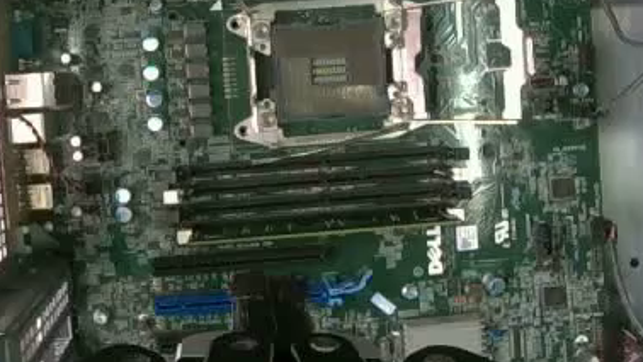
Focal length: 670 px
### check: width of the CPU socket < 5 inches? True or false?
True

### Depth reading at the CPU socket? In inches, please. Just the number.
13.8

